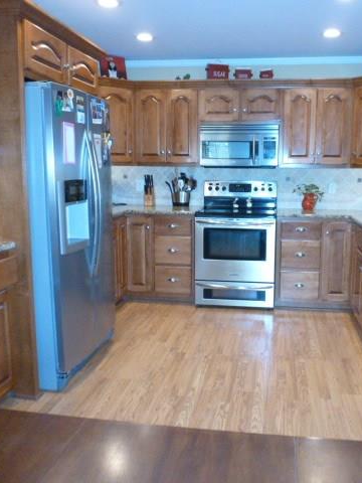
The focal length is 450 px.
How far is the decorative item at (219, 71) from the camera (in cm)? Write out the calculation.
Endpoints: (205, 71), (229, 71)
Actual size ≈ 23.9 cm
Size in pixels = 229 - 205 = 24 px
Distance from the camera = focal length · actual size / size in pixels = 450 · 23.9 / 24 = 448.1 cm
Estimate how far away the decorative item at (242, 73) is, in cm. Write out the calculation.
Endpoints: (233, 74), (253, 74)
Actual size ≈ 18.8 cm
Size in pixels = 253 - 233 = 20 px
Distance from the camera = focal length · actual size / size in pixels = 450 · 18.8 / 20 = 423.0 cm
